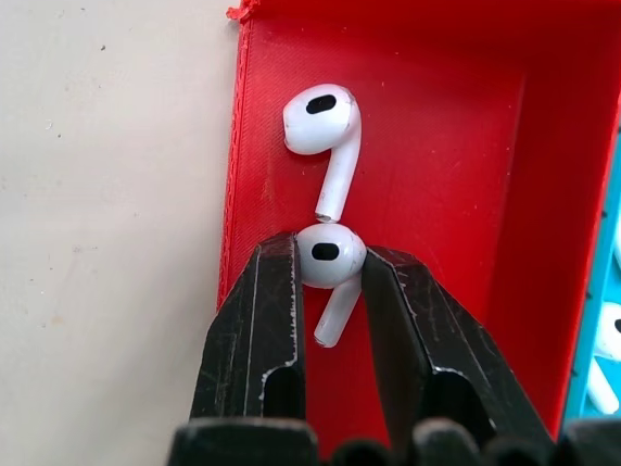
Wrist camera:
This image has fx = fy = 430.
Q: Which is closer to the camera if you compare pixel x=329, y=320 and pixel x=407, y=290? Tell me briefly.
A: pixel x=407, y=290
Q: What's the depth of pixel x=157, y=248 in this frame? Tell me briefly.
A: Close to 10.8 centimetres.
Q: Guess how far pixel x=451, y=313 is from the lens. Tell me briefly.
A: Somewhere near 7.3 centimetres.
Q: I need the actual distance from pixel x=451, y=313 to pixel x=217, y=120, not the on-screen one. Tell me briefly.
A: Roughly 7.0 centimetres in a straight line.
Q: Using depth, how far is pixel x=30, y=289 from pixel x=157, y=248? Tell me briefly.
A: Roughly 3.4 centimetres in a straight line.
